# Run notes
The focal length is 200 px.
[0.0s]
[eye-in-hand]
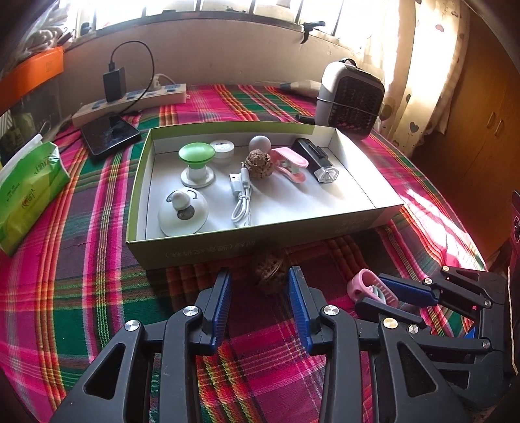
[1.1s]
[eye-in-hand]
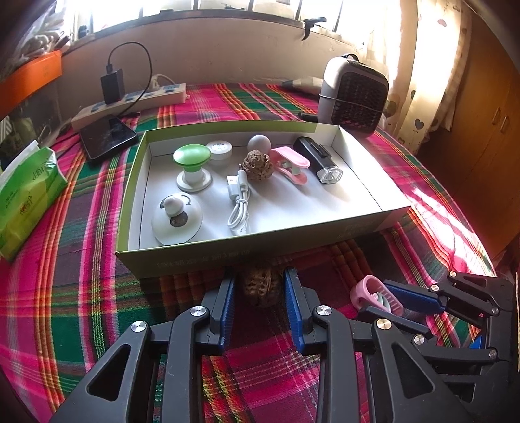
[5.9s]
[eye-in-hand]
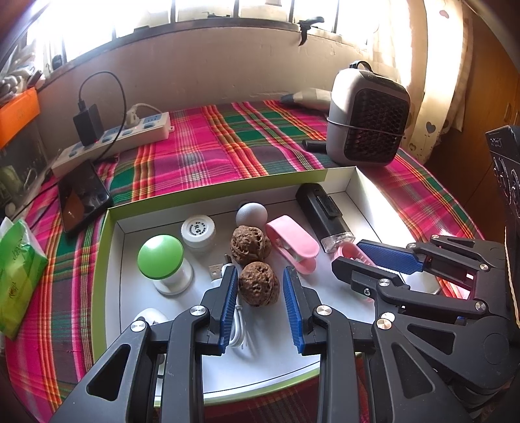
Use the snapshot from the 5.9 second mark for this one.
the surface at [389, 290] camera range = 9 cm.
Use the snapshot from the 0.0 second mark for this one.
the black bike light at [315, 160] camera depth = 21 cm.
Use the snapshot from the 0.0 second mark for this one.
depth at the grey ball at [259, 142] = 20 cm.
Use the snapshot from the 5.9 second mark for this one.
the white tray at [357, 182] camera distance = 19 cm.
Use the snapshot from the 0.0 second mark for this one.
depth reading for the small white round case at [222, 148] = 19 cm.
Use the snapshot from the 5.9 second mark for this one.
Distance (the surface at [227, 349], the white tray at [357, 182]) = 19 cm.
